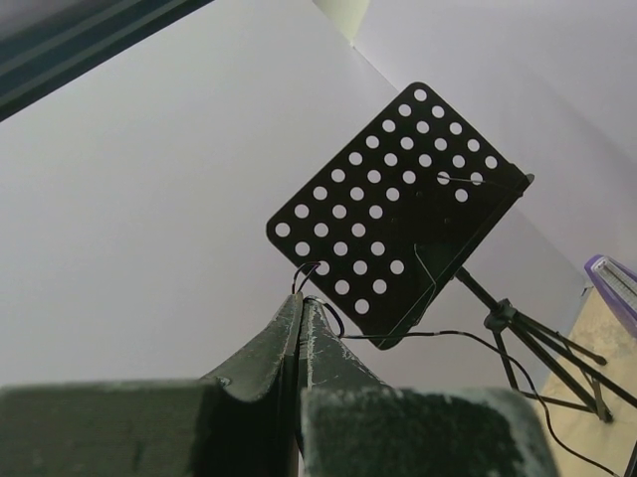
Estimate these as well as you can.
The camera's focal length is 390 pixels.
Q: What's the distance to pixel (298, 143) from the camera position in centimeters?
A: About 91.5cm from the camera.
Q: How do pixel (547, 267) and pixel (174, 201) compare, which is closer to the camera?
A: Pixel (174, 201) is closer to the camera.
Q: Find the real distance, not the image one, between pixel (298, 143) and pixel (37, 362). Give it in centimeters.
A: I get 66.5cm.
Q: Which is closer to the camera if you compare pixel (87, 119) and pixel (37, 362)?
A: Closer: pixel (37, 362)
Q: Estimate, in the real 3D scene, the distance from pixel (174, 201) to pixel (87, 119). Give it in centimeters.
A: Around 24.6cm.
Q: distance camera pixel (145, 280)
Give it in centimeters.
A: I'd say 73.7cm.
